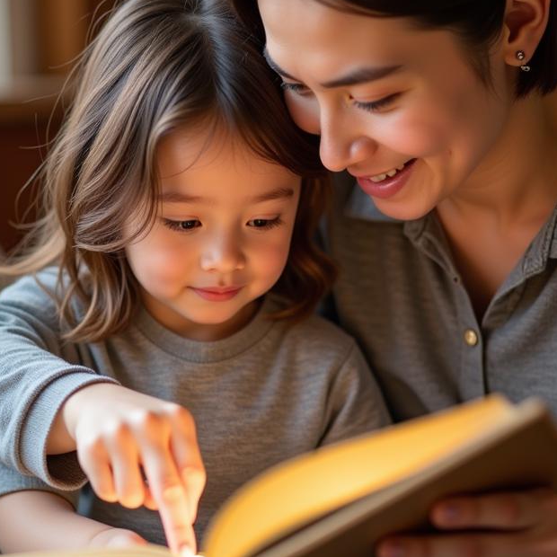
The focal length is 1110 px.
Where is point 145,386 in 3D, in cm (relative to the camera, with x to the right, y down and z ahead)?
(-14, 12, 120)

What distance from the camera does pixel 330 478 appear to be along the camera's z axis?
2.31 feet

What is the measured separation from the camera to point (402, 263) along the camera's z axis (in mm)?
1290

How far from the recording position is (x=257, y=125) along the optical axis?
43.7 inches

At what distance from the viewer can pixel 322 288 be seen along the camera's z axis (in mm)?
1275

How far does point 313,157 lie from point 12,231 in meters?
1.20

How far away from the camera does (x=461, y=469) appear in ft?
2.34

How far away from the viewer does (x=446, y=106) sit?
101 centimetres

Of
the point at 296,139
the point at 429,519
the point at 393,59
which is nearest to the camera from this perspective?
the point at 429,519

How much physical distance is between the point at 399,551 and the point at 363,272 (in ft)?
1.81

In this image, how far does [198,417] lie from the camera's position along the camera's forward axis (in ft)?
3.93

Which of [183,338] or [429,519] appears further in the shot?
[183,338]

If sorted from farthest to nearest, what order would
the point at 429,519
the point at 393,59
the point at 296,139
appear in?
the point at 296,139, the point at 393,59, the point at 429,519

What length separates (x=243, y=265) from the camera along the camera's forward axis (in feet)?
3.69

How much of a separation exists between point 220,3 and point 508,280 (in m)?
0.43

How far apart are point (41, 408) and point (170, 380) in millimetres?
219

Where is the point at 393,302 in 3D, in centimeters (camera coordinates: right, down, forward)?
(13, 3, 129)

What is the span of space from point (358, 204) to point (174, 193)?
0.27 meters

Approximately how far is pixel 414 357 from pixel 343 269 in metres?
0.14

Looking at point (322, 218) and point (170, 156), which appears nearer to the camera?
point (170, 156)

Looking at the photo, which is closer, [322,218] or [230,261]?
[230,261]

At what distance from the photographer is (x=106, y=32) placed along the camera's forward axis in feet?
4.06

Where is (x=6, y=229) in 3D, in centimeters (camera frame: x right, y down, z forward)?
(-54, -10, 221)
